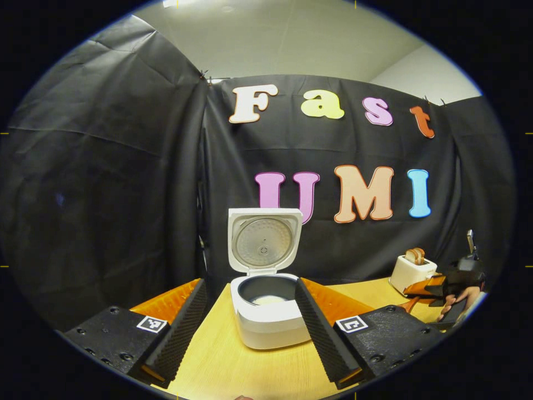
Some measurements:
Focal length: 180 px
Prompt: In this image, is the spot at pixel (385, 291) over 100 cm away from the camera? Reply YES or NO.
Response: NO

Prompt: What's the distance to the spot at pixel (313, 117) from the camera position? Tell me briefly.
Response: Roughly 85.8 cm.

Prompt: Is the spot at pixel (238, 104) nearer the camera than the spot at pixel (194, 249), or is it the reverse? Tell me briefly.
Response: The spot at pixel (194, 249).

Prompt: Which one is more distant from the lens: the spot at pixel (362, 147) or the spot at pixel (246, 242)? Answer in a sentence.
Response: The spot at pixel (362, 147) is the more distant one.

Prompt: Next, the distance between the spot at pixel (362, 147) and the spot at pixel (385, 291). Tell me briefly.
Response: Roughly 83.7 cm.

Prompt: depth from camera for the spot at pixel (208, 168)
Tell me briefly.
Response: Roughly 87.1 cm from the viewpoint.

